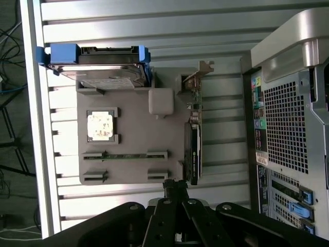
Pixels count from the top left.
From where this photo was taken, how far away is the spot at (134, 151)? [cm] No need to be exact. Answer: Around 37 cm.
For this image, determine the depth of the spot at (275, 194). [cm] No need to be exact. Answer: Around 34 cm.
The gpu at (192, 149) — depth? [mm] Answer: Around 291 mm.
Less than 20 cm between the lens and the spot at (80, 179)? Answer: No.
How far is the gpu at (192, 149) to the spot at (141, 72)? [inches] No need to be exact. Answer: Around 5 in.
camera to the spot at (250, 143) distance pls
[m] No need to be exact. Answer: Around 0.36 m.
